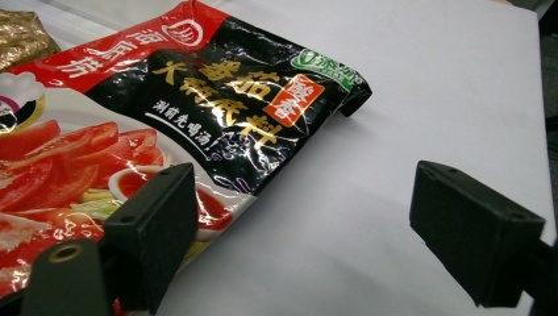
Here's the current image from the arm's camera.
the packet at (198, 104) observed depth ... 13.2 centimeters
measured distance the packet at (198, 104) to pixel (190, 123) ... 1.1 centimeters
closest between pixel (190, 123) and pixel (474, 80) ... pixel (190, 123)
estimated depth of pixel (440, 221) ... 8.1 centimeters
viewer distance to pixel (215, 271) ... 11.8 centimeters
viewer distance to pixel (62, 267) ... 5.2 centimeters
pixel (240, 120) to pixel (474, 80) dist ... 18.9 centimeters
